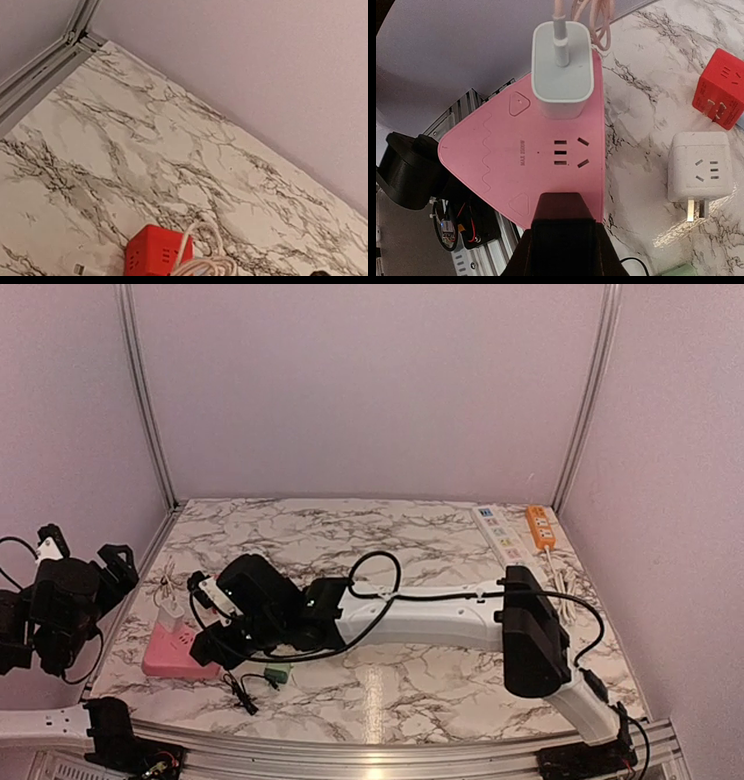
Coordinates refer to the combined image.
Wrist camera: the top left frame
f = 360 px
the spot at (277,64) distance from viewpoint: 660 mm
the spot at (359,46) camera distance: 604 mm
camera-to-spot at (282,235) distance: 593 mm
